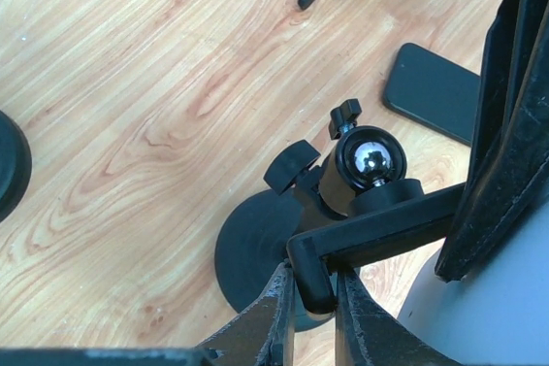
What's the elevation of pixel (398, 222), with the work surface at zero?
0.214 m.
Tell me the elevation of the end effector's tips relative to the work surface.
0.183 m.
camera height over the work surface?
0.330 m.
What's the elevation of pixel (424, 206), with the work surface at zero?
0.215 m.
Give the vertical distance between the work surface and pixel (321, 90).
0.000 m.
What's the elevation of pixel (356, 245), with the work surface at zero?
0.211 m.
